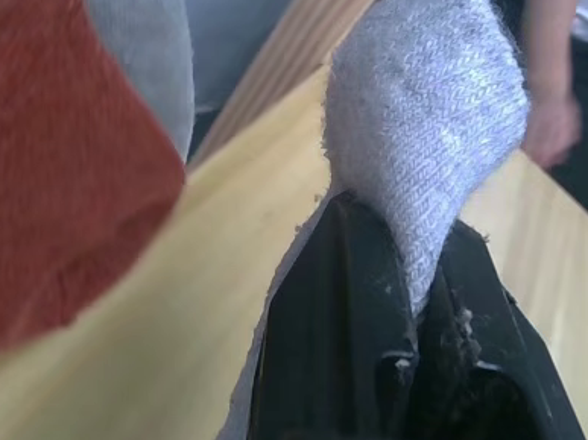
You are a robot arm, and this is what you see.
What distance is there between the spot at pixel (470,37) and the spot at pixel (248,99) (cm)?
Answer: About 68.2 cm
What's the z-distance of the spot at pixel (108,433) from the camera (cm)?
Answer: About 24.5 cm
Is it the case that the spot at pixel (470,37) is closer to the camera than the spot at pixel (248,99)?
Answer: Yes
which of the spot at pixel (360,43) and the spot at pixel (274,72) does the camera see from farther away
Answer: The spot at pixel (274,72)
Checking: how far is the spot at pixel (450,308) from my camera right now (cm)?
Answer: About 6.4 cm
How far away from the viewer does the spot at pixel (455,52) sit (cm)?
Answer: About 6.8 cm
